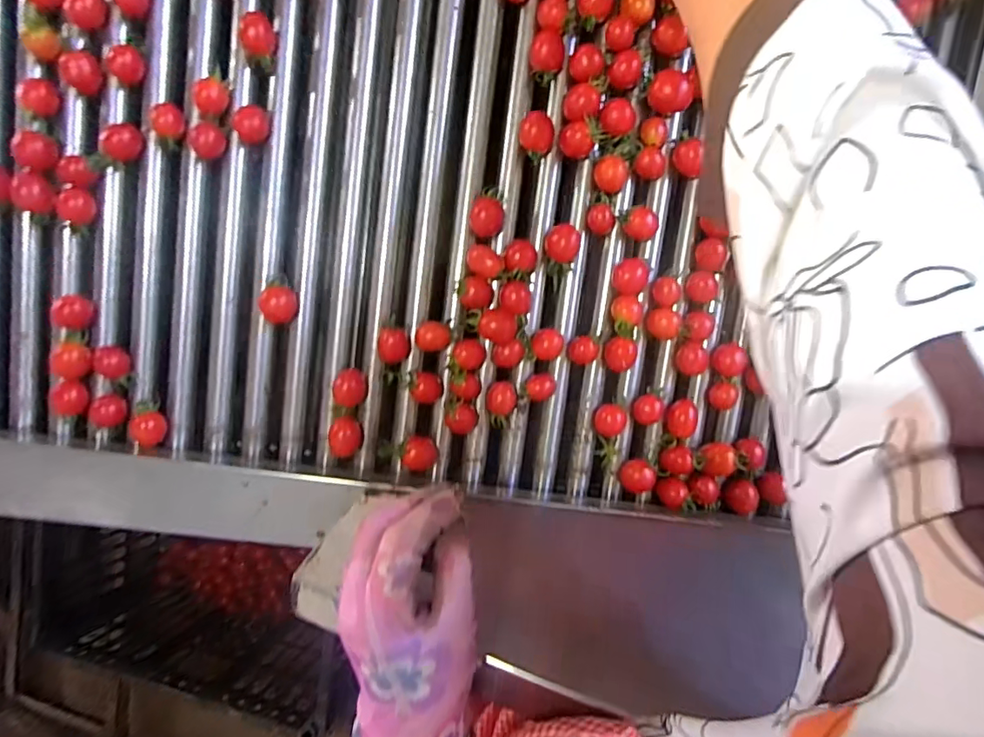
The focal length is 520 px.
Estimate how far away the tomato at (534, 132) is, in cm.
42.3
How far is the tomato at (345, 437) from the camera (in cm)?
44.2
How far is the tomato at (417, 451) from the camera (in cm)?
44.5
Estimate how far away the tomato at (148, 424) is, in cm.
43.0
